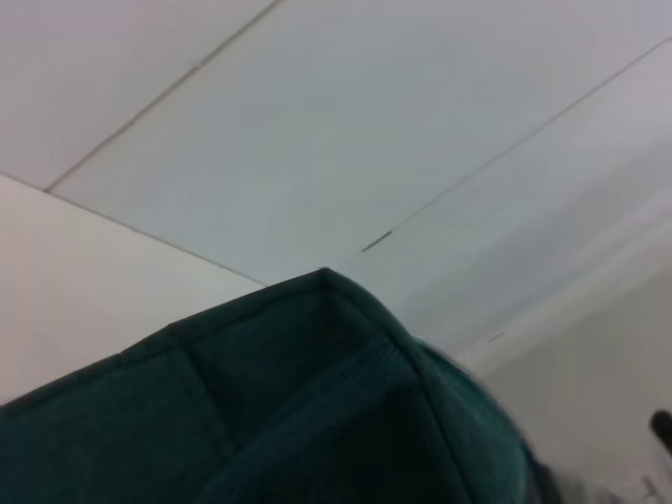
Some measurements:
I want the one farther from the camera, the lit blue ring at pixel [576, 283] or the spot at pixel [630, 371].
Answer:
This photo doesn't show any lit blue ring.
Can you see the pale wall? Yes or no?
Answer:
Yes
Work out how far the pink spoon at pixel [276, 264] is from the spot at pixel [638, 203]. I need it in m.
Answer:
I can't tell, because I don't see any pink spoon.
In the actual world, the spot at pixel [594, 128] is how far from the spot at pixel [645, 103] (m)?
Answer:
Estimated: 0.069 m.
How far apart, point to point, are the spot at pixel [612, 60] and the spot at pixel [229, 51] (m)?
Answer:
About 0.431 m, straight-line.
